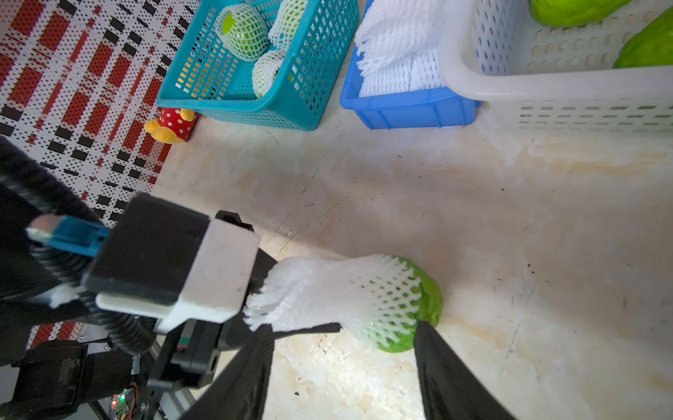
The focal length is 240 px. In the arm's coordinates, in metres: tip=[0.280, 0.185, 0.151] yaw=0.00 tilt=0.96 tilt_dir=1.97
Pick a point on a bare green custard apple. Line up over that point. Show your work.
Bare green custard apple: at (559, 13)
Spot straight below the gripper: (394, 329)
Error right in the picture ≈ 0.145 m
Error up in the picture ≈ 0.213 m
Picture right, in the arm's axes = (cos(yaw), sin(yaw)) = (cos(0.00), sin(0.00)) = (1.000, 0.000)
Picture up, in the arm's axes = (-sin(yaw), cos(yaw)) = (0.000, 1.000)
Move = error right * picture right + error up * picture up = 0.145 * (1.000, 0.000) + 0.213 * (0.000, 1.000) = (0.145, 0.213) m
New position = tip + move = (0.280, 0.185) + (0.145, 0.213) = (0.425, 0.398) m
Length of the move = sqrt(0.145^2 + 0.213^2) = 0.258 m
Already lined up (within 0.02 m)? 0.258 >= 0.02, so no
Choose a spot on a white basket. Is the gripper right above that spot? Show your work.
White basket: at (512, 63)
Spot straight below the gripper: (394, 329)
Error right in the picture ≈ 0.116 m
Error up in the picture ≈ 0.209 m
Picture right, in the arm's axes = (cos(yaw), sin(yaw)) = (cos(0.00), sin(0.00)) = (1.000, 0.000)
Picture up, in the arm's axes = (-sin(yaw), cos(yaw)) = (0.000, 1.000)
Move = error right * picture right + error up * picture up = 0.116 * (1.000, 0.000) + 0.209 * (0.000, 1.000) = (0.116, 0.209) m
New position = tip + move = (0.280, 0.185) + (0.116, 0.209) = (0.396, 0.394) m
Length of the move = sqrt(0.116^2 + 0.209^2) = 0.239 m
Lined up (within 0.02 m)? 0.239 >= 0.02, so no
